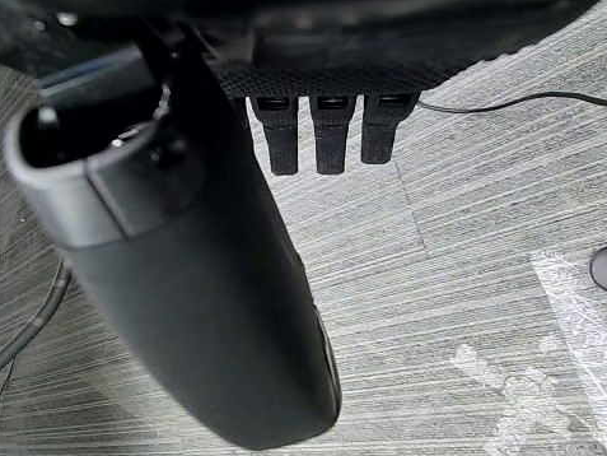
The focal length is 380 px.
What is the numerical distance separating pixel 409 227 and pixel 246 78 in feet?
2.042

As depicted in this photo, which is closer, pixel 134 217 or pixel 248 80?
pixel 134 217

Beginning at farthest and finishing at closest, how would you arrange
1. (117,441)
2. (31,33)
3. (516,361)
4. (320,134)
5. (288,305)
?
(117,441) → (516,361) → (320,134) → (288,305) → (31,33)

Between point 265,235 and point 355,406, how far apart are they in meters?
0.763

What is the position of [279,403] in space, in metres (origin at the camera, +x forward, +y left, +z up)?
(0.076, 0.005, -0.034)

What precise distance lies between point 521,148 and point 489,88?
108 millimetres

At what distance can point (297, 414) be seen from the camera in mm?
81

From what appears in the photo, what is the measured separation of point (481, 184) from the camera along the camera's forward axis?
602 mm

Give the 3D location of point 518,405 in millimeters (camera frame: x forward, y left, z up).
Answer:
(583, -321, -265)

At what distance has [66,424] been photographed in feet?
4.422

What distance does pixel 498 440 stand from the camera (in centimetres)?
60.2

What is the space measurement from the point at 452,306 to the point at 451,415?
7.02 inches

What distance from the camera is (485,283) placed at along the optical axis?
60.2 cm

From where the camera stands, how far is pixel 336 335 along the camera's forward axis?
763 mm

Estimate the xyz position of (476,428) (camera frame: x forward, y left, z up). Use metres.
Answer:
(0.619, -0.273, -0.316)

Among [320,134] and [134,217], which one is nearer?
[134,217]

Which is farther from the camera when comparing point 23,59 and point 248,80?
point 248,80

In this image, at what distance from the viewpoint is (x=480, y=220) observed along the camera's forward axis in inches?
23.77

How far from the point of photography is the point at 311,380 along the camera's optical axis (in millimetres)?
81

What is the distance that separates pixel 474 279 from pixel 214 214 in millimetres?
630

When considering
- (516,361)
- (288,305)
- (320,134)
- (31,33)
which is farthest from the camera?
(516,361)

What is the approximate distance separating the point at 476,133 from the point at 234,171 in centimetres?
63.2

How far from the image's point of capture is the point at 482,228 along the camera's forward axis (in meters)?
0.602
